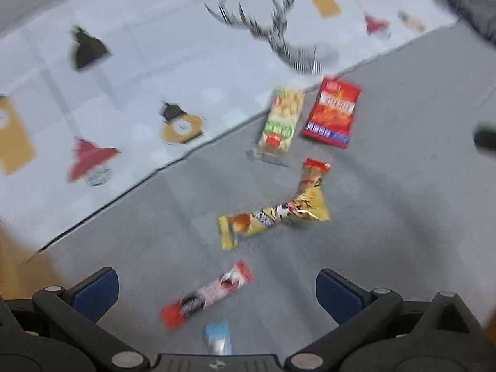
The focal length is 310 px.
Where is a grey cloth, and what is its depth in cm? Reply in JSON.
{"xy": [412, 153], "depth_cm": 36.9}
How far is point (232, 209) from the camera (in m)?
0.351
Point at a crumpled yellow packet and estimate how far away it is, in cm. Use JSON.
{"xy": [272, 216], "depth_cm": 33.1}
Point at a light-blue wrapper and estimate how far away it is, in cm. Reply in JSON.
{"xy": [218, 339], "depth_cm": 27.9}
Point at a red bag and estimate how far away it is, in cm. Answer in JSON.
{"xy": [333, 112], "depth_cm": 40.5}
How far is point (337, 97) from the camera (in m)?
0.420
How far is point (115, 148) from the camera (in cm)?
39.7
